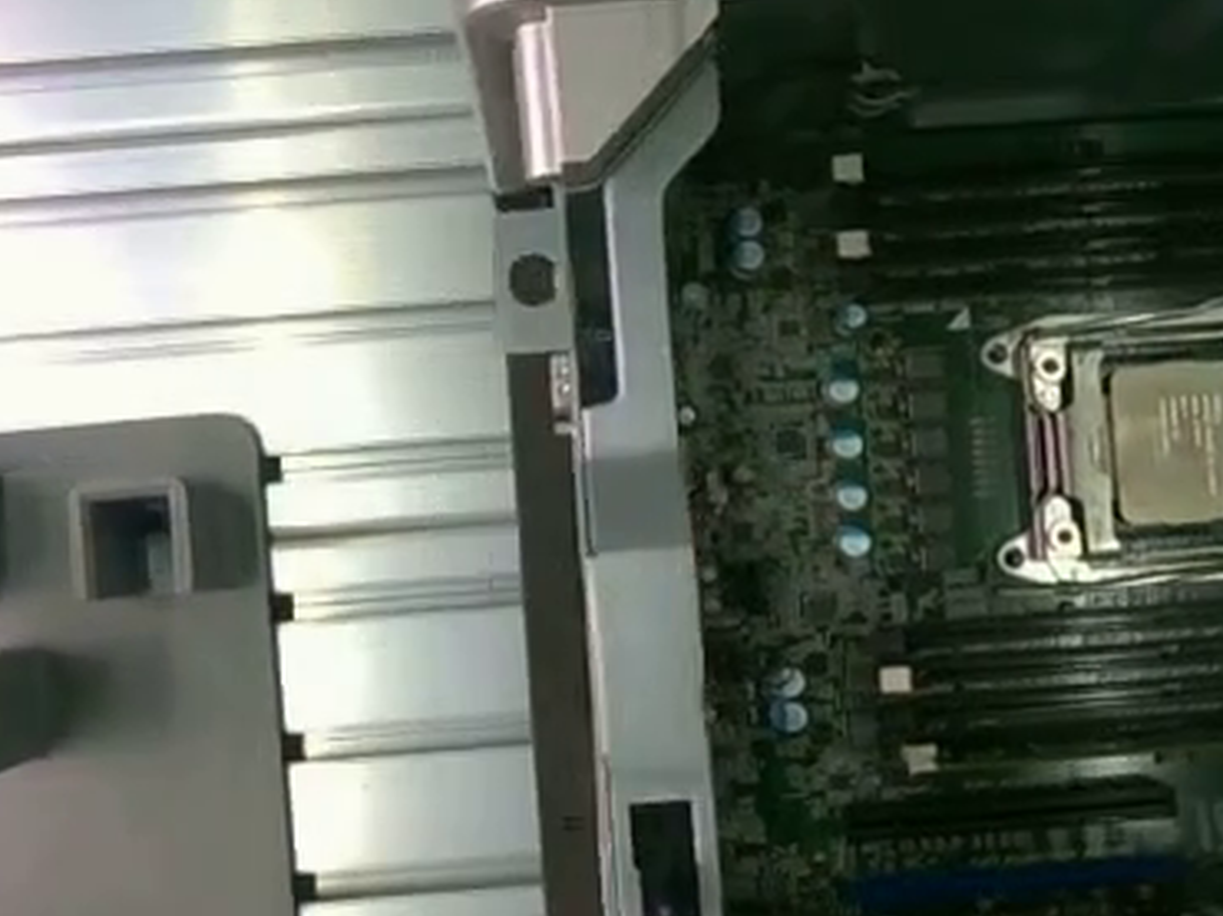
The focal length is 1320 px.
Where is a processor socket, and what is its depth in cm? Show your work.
Position in the image: (1175, 424)
Edges: (1162, 311), (1184, 578)
Size in pixels = sqrt((1184 - 1162)^2 + (578 - 311)^2) = 268 px
Real size: about 7.3 cm
Distance = focal length * real size / size in pixels = 1320 * 7.3 / 268 = 36.0 cm
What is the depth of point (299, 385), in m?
0.374
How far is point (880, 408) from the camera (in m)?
0.358
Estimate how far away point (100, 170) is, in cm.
37.5
